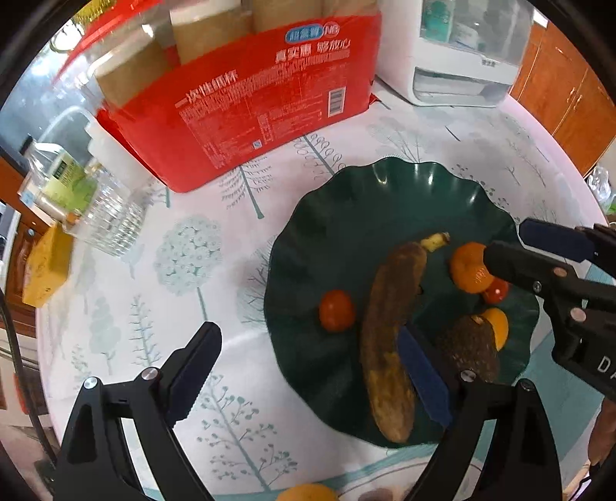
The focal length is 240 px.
1. Compare the depth of the red tomato near <337, 310> and the dark green scalloped plate. Which is farther? Answer in a sentence.
For the red tomato near <337, 310> versus the dark green scalloped plate, the deeper object is the dark green scalloped plate.
